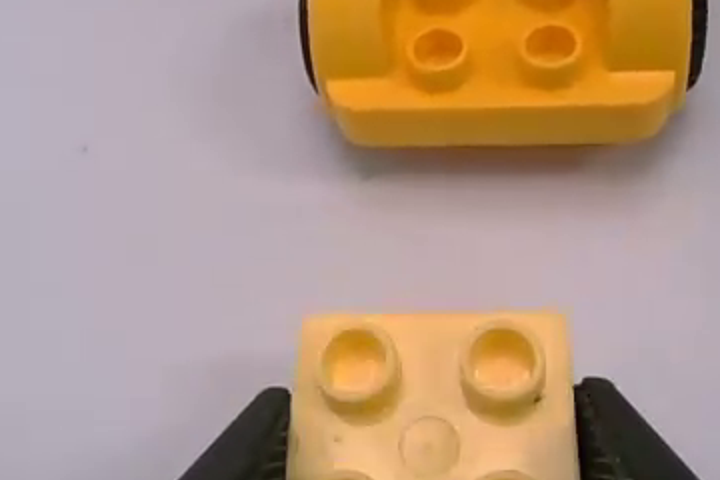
Tell me the horizontal and vertical moves to align the end effector with the car near (505, 115).
1.0 centimetres right and 2.7 centimetres up
How much farther forward along the tool axis is the car near (505, 115) than the fingertips?
Around 3.4 centimetres
